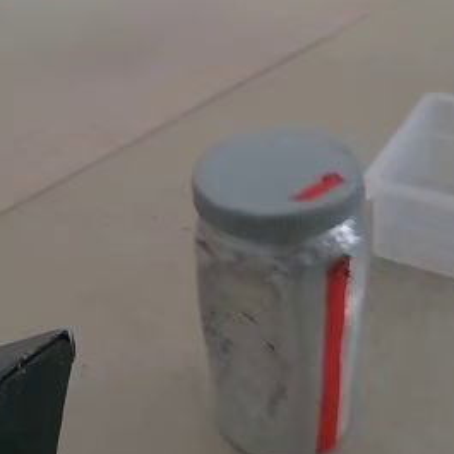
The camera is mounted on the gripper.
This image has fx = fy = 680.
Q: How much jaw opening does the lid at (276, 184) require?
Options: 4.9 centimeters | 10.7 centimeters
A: 4.9 centimeters
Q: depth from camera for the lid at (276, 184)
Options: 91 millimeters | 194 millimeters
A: 194 millimeters
